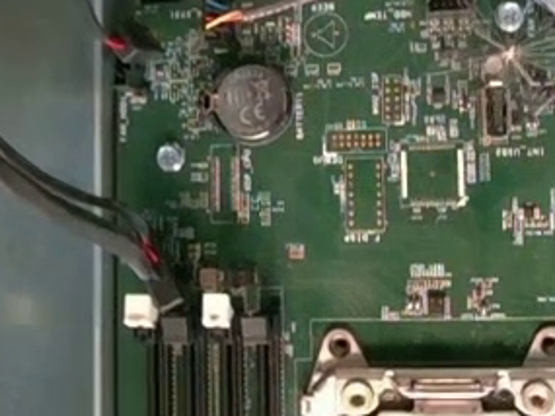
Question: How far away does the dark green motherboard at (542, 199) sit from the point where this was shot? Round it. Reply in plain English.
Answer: Approximately 20 cm.

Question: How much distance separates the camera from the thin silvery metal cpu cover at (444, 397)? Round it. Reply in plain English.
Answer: Looks like 20 cm.

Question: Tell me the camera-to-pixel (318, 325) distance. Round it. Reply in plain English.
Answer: Roughly 21 cm.

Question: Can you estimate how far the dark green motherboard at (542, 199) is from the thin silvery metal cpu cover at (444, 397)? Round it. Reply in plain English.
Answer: Looks like 6 cm.

